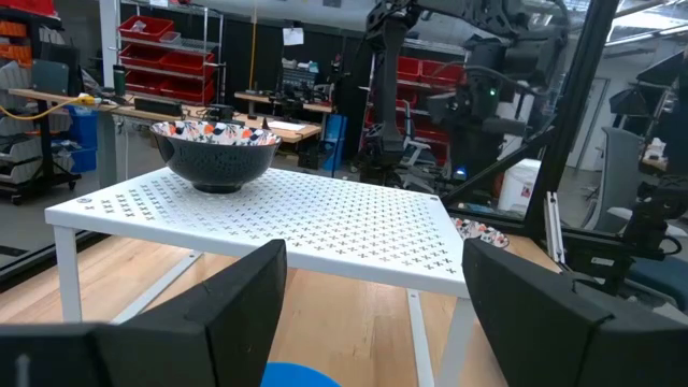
Prompt: Grasp planning: width of the bowl near (218, 154)?
A) 10cm
B) 16cm
Response: A

Prompt: Guess how far the bowl near (218, 154) is from the lens.
A) 29cm
B) 13cm
C) 63cm
Response: A

